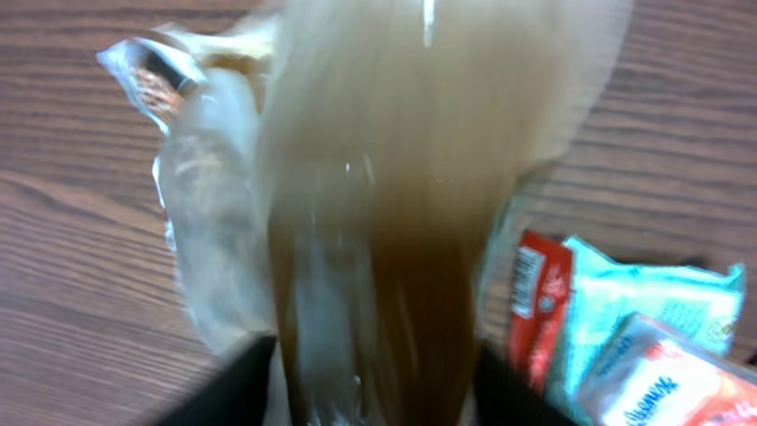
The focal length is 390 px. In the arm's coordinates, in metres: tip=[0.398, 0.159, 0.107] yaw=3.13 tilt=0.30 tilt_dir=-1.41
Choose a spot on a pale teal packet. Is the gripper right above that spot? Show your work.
Pale teal packet: pixel (690, 296)
Where the gripper would land: (387, 248)
Error right in the picture: about 0.132 m
Error up in the picture: about -0.011 m
Picture right, in the arm's axes = (cos(yaw), sin(yaw)) = (cos(3.13), sin(3.13)) = (-1.000, 0.012)
Picture up, in the arm's axes = (-sin(yaw), cos(yaw)) = (-0.012, -1.000)
Move = error right * picture right + error up * picture up = 0.132 * (-1.000, 0.012) + (-0.011) * (-0.012, -1.000) = (-0.132, 0.013) m
Target = tip + move = (0.398, 0.159) + (-0.132, 0.013) = (0.266, 0.172) m
Length of the move = sqrt((-0.132)^2 + 0.013^2) = 0.133 m
Lined up (within 0.02 m)? 0.133 >= 0.02, so no
